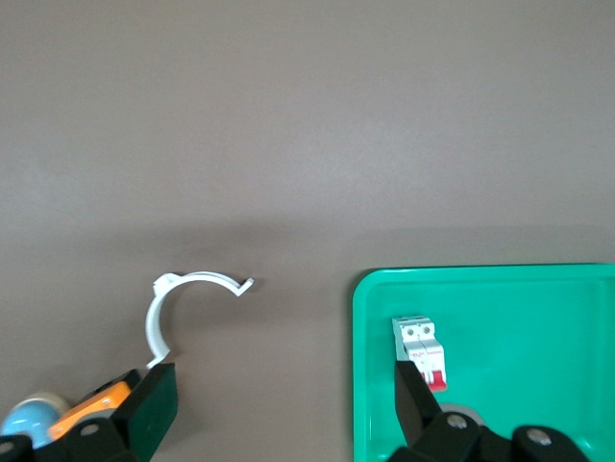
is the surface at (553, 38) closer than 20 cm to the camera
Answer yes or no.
no
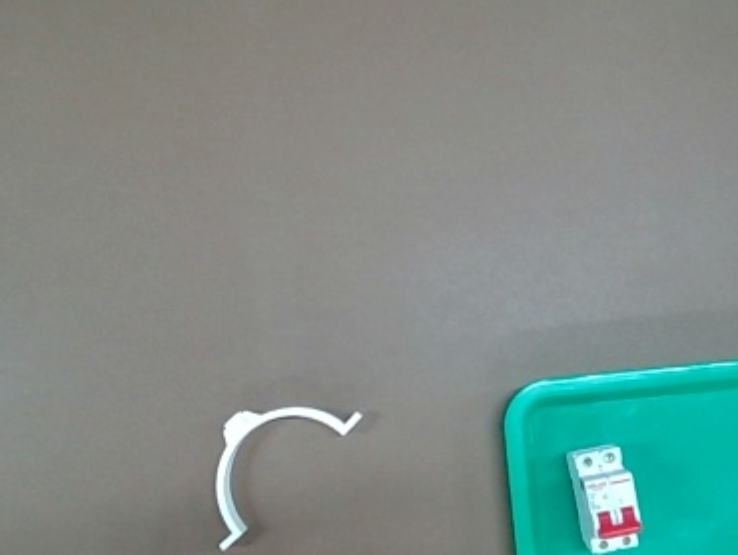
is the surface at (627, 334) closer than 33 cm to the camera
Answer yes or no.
no
